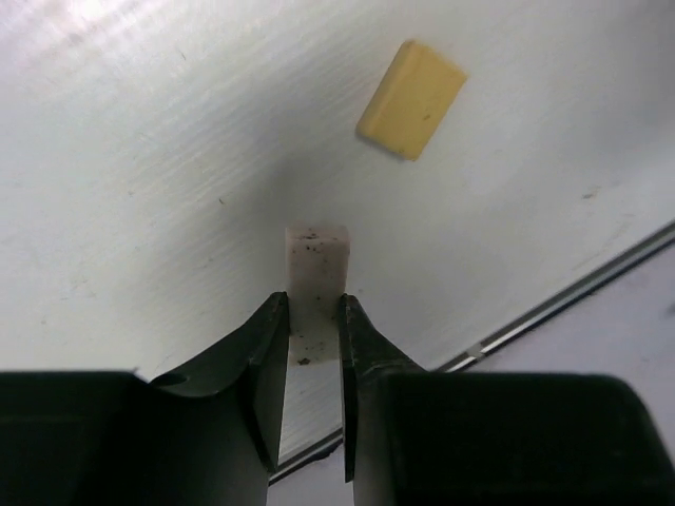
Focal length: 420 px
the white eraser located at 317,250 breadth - 0.7 in
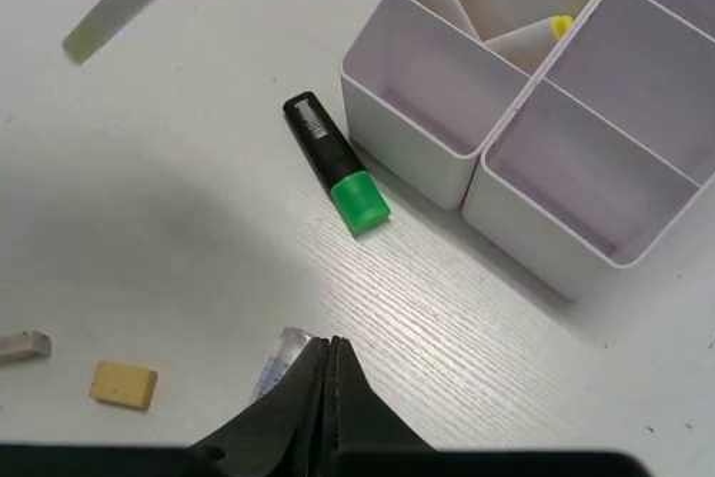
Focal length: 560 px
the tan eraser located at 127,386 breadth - 0.9 in
